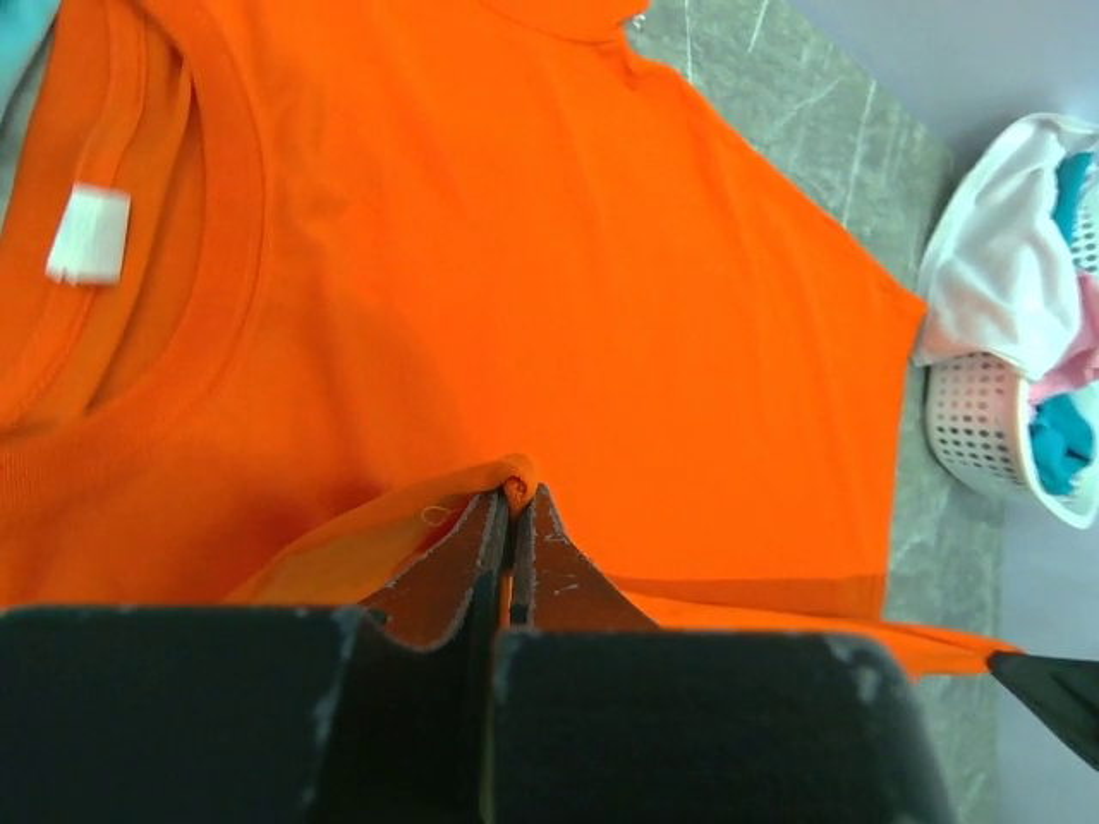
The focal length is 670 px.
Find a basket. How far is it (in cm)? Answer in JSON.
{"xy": [979, 399], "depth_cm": 55.2}
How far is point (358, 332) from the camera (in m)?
0.276
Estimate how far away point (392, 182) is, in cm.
28.7
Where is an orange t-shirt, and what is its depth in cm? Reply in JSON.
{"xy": [452, 236], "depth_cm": 30.5}
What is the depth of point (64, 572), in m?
0.213
